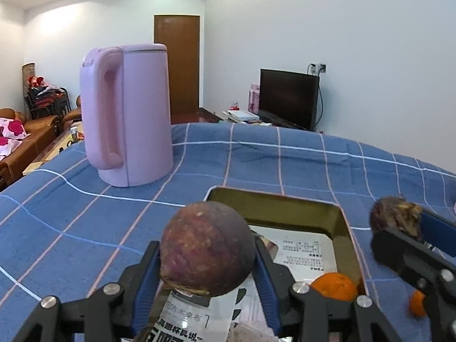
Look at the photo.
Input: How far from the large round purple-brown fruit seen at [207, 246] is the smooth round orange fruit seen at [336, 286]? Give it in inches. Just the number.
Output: 4.5
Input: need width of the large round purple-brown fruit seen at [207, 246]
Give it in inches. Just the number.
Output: 1.7
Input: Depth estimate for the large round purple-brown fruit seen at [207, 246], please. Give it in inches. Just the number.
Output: 3.5
